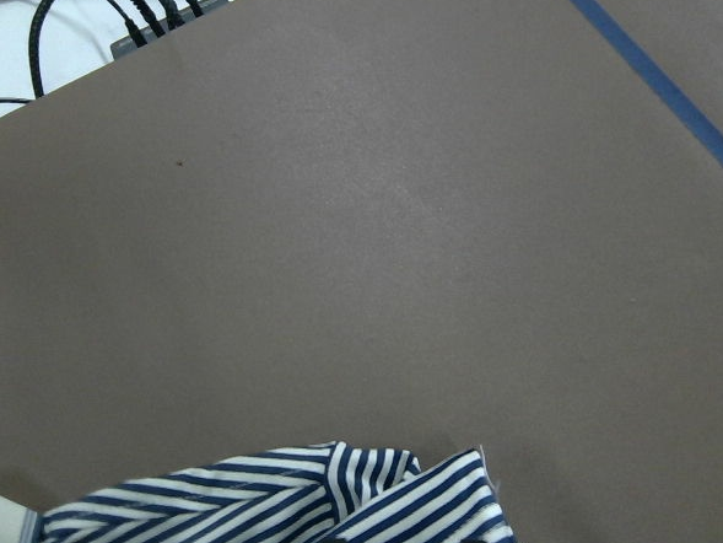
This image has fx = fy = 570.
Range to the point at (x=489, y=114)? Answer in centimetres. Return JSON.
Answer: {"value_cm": 26.7}
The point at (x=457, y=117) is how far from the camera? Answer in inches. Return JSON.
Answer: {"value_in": 10.6}
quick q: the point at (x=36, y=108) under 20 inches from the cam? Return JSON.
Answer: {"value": true}
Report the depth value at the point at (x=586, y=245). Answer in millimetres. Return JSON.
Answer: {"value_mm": 241}
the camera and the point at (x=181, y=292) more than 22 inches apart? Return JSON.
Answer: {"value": false}
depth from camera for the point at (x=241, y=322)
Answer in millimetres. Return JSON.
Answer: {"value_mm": 241}
